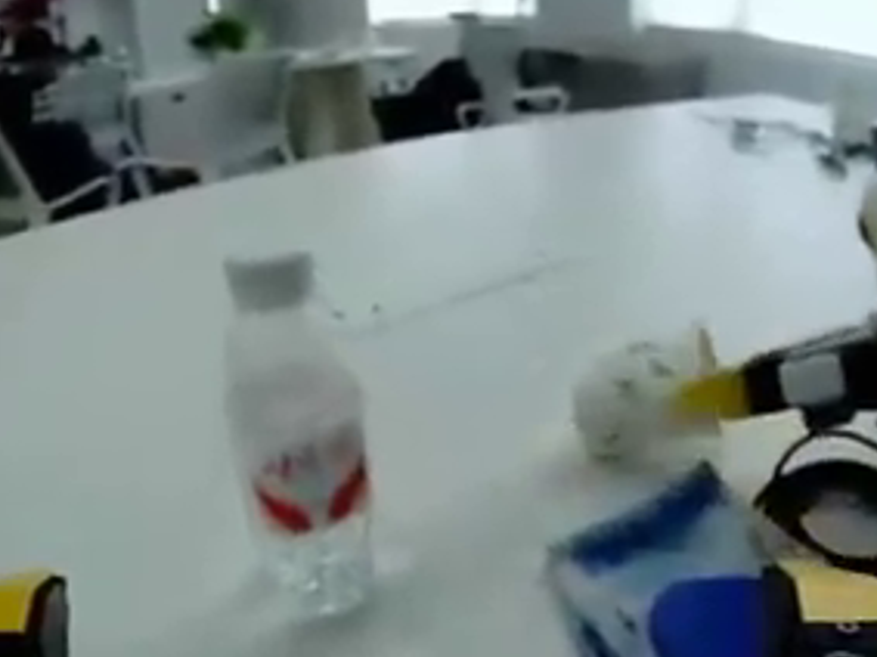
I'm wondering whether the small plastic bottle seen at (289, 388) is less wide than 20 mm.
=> No
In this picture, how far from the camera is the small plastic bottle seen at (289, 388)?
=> 23.6 cm
